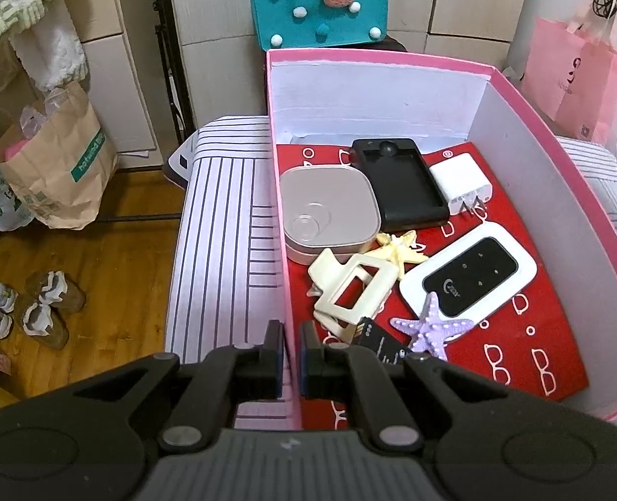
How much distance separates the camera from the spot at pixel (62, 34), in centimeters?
70.6 centimeters
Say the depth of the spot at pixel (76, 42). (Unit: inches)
30.2 inches
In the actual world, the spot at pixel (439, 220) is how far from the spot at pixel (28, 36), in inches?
40.7 inches
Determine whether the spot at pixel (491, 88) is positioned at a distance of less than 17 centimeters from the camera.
no
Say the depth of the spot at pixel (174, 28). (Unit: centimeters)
80.3 centimeters
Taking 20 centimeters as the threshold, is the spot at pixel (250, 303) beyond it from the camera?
yes
